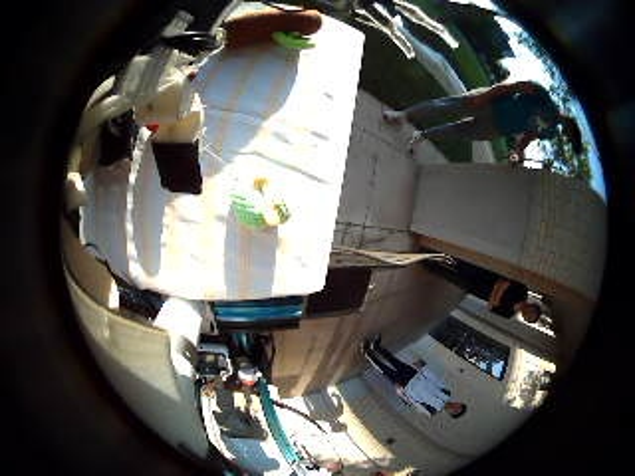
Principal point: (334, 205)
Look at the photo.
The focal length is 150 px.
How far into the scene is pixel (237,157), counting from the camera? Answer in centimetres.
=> 19.2 centimetres
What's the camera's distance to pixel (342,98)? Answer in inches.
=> 9.8 inches
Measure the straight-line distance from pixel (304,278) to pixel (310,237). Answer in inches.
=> 3.3 inches
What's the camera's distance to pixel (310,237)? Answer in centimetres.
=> 26.7 centimetres
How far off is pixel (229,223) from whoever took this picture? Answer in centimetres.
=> 20.2 centimetres
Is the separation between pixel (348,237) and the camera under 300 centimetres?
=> yes
